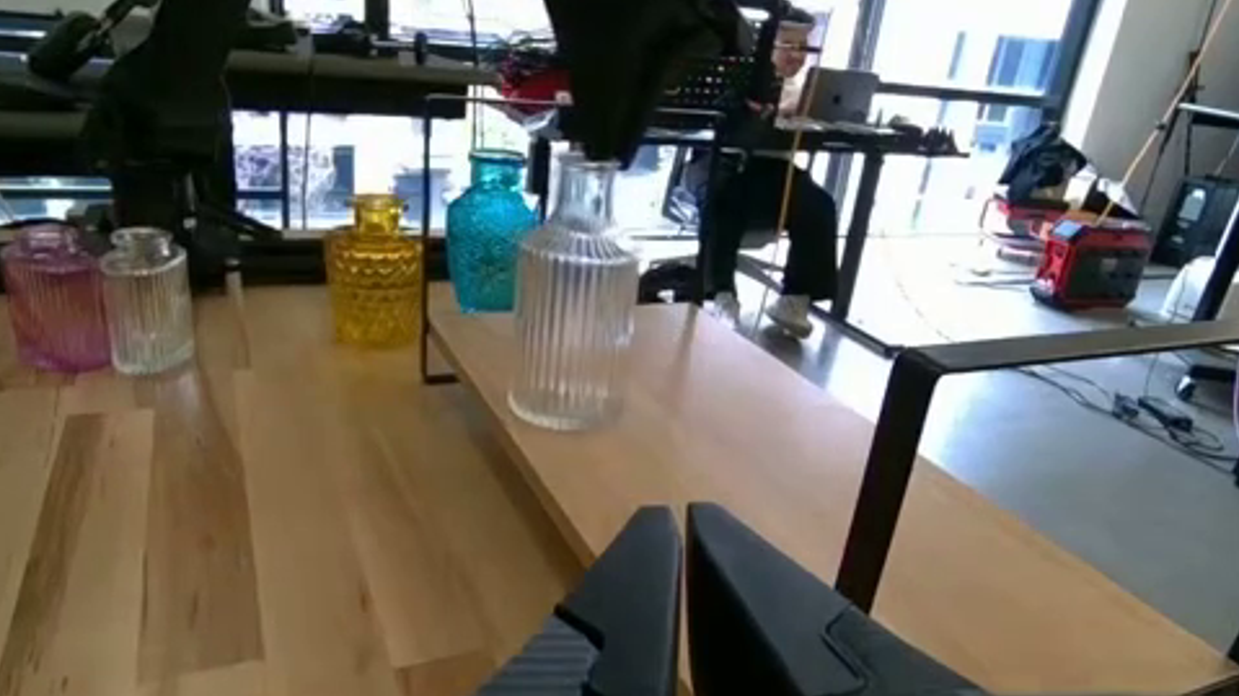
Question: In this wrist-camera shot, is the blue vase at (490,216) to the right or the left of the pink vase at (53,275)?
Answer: right

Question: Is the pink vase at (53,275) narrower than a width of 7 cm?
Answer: yes

